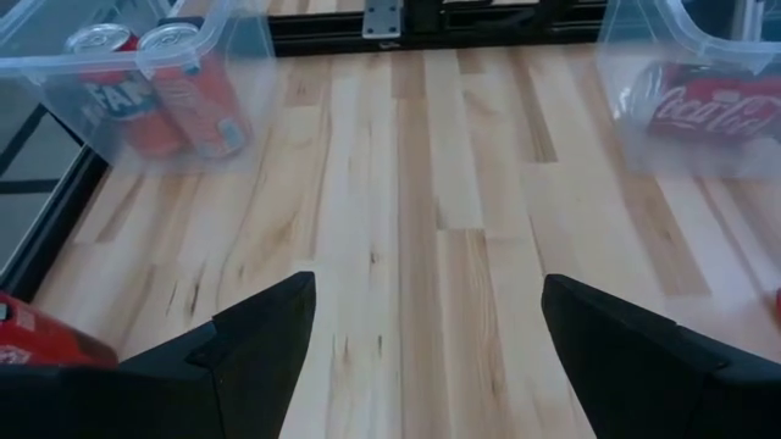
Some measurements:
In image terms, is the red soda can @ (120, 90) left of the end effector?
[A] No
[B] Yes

[B] Yes

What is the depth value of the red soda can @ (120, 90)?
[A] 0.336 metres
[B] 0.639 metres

[A] 0.336 metres

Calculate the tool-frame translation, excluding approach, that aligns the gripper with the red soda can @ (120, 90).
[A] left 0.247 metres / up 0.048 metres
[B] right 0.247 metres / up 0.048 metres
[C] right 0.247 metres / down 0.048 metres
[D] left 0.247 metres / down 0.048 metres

[A] left 0.247 metres / up 0.048 metres

